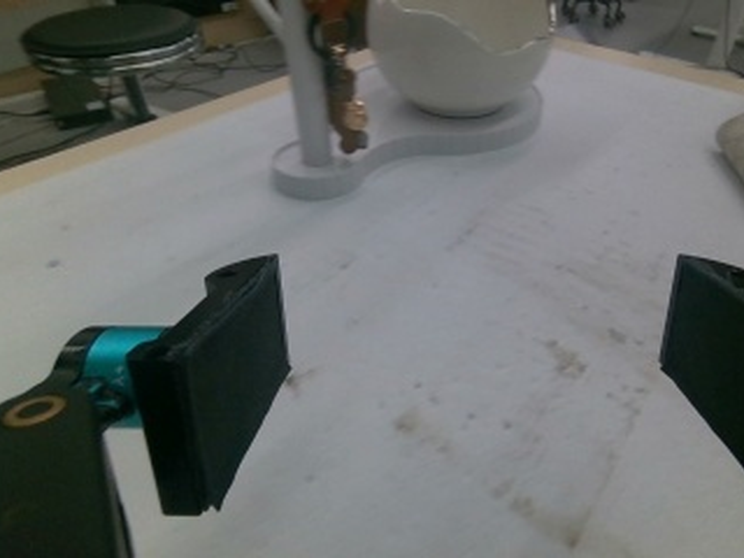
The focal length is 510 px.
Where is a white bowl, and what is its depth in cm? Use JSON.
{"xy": [459, 49], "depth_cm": 31.9}
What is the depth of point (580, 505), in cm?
17.3
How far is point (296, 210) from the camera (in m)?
0.30
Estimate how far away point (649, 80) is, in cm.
51.0
